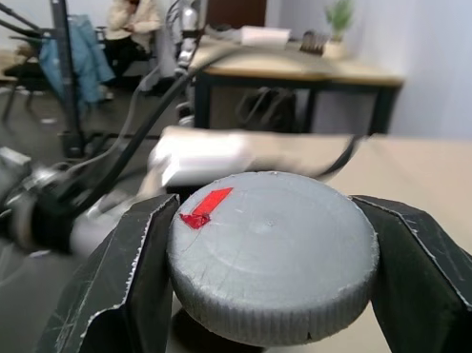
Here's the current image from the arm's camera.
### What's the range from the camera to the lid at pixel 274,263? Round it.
3 inches

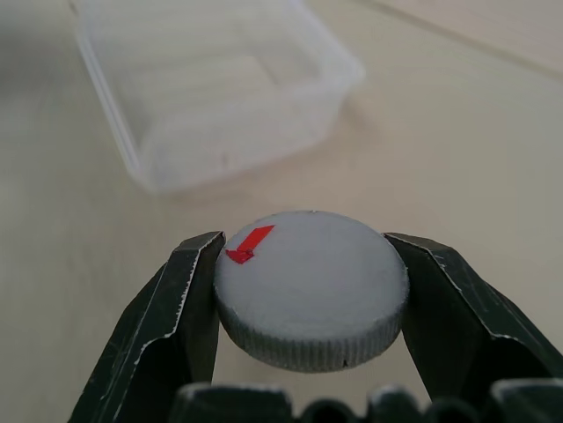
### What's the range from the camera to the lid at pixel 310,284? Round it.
3 inches

